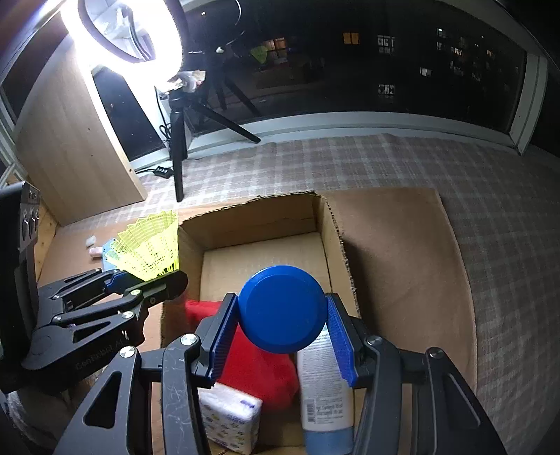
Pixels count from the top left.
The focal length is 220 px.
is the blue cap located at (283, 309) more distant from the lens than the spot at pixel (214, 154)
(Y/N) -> N
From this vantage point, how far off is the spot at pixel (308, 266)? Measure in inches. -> 9.3 in
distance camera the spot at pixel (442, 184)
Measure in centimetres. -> 26.2 cm
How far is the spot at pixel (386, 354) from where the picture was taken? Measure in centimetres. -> 6.3 cm
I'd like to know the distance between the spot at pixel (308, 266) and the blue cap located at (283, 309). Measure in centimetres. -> 13.5 cm
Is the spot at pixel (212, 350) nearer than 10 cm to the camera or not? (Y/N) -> Y
